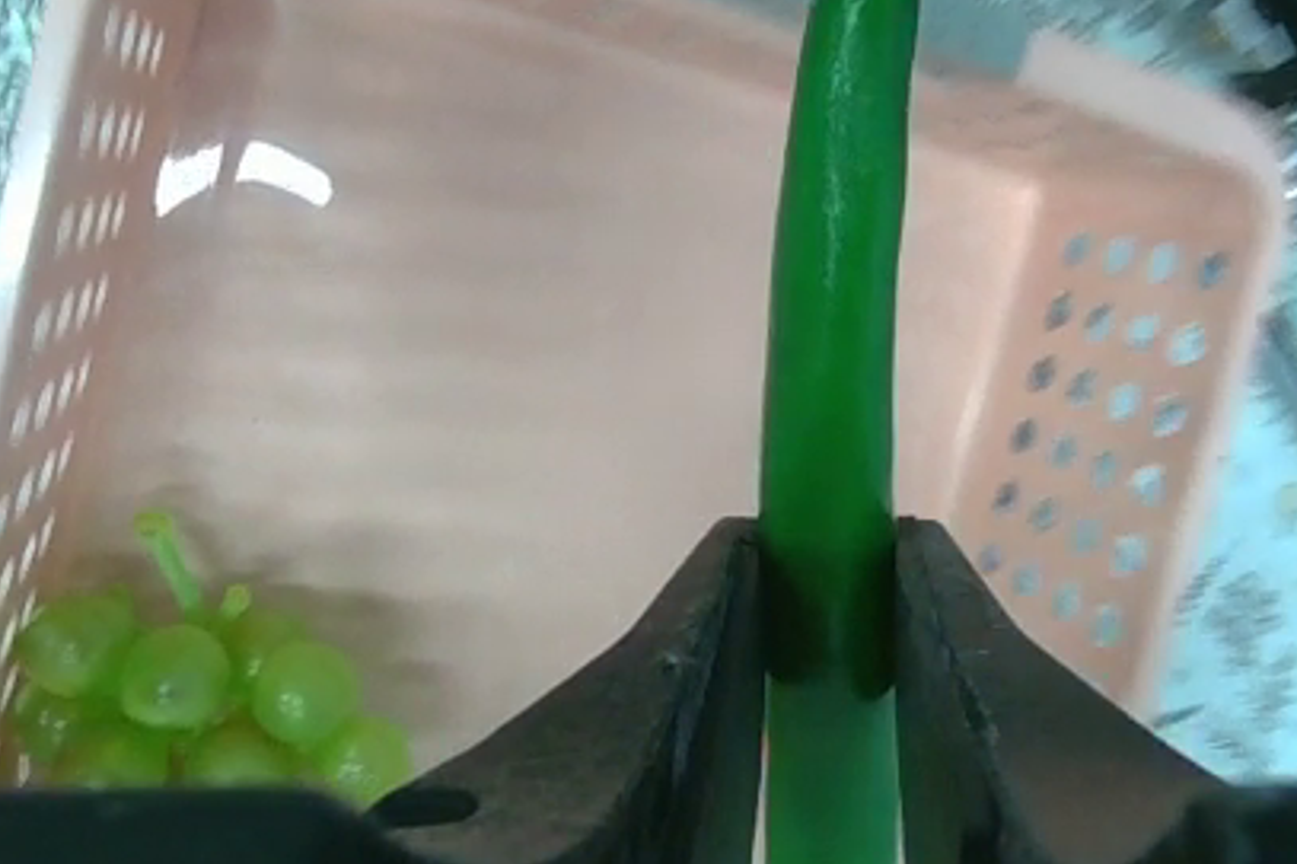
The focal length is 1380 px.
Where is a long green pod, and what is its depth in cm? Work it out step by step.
Pixel: (826, 518)
Endpoints: (759, 521), (889, 524)
Size in pixels = √((889 - 759)² + (524 - 521)²) = 130 px
True size ≈ 1.3 cm
Depth = focal length · true size / size in pixels = 1380 · 1.3 / 130 = 13.8 cm
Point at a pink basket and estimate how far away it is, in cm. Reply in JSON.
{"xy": [377, 304], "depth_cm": 28.5}
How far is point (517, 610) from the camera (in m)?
0.307
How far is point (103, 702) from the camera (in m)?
0.246
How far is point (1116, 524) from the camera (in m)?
0.283
